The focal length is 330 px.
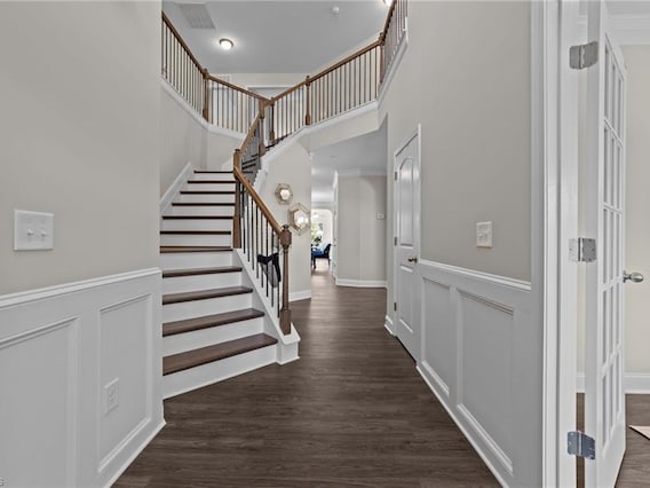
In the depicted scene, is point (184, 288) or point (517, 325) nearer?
point (517, 325)

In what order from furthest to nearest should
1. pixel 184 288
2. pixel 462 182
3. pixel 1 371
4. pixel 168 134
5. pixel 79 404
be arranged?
pixel 168 134 > pixel 184 288 > pixel 462 182 > pixel 79 404 > pixel 1 371

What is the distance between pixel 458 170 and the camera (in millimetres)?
2034

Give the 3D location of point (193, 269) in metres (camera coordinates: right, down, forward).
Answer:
(-1.27, 0.25, 3.20)

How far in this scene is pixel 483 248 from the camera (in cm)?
170

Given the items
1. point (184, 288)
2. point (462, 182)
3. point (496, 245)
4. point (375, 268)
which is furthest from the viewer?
point (375, 268)

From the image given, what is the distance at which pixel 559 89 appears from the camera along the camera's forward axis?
4.08ft

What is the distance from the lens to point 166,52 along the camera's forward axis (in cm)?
461

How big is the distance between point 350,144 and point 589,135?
484cm

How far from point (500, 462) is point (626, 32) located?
9.77 ft

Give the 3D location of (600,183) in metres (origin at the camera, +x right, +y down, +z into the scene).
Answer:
(1.01, -0.22, 1.23)

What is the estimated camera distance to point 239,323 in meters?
2.87

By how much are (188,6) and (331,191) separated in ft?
22.9

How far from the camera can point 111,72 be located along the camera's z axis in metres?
1.46

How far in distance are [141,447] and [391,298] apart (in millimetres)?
2875

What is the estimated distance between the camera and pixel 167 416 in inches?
79.2

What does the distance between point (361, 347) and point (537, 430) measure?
2.12 m

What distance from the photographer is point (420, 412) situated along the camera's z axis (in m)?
2.09

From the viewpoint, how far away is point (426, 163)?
2600 millimetres

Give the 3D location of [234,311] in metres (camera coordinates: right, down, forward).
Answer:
(-0.84, 0.61, 3.03)

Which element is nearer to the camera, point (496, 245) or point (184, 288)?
point (496, 245)

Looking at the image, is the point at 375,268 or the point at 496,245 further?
the point at 375,268

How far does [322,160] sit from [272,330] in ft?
15.8
